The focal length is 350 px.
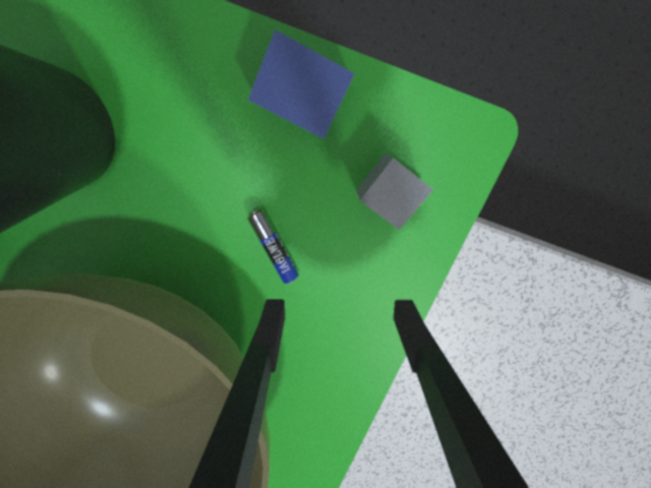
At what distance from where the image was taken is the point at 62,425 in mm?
225

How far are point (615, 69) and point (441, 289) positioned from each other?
1.043 meters

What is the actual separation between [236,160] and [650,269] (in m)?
1.363

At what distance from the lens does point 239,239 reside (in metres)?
0.202

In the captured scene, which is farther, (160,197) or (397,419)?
(397,419)

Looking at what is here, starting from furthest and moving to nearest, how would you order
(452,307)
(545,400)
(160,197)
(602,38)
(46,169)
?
1. (602,38)
2. (545,400)
3. (452,307)
4. (160,197)
5. (46,169)

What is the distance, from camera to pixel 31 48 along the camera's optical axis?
6.66 inches

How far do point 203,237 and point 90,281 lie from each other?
0.065m

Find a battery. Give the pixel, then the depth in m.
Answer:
[273,245], 0.193 m

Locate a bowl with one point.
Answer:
(110, 384)

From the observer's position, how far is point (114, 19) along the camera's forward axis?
0.165 m

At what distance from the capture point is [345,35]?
852mm

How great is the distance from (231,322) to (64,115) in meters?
0.138

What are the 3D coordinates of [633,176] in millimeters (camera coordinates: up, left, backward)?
(187, -852, -966)

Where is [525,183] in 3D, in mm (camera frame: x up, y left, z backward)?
(169, -559, -974)

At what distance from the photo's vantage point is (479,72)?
87.9 centimetres

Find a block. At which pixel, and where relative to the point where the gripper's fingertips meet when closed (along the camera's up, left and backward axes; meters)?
(393,191), offset (0.052, -0.027, -0.025)

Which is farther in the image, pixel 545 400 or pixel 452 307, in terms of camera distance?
pixel 545 400

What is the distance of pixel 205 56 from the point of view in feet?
0.557

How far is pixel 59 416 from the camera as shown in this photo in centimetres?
22.5
